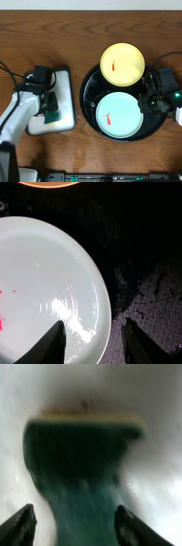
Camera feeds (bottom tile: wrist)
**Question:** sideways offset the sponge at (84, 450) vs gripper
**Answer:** 0.7 cm right

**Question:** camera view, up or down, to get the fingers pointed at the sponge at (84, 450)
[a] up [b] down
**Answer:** [a] up

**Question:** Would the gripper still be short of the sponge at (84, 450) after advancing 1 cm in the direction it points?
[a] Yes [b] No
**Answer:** [a] Yes

